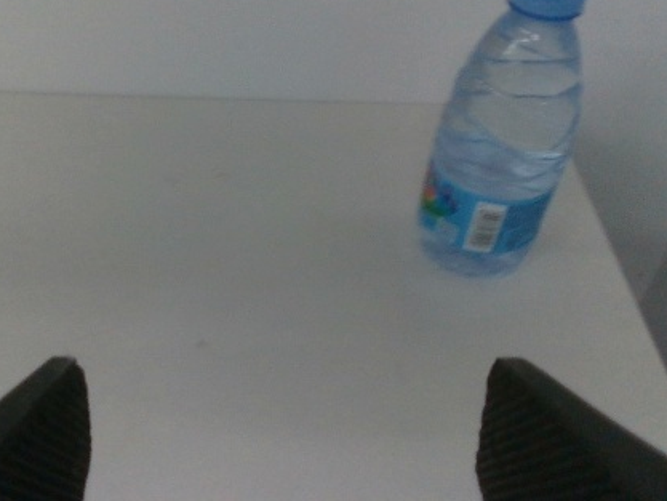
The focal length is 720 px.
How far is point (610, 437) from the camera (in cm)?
8.9
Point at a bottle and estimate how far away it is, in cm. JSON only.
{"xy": [509, 124], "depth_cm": 33.8}
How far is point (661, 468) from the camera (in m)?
0.082
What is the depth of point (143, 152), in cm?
48.1
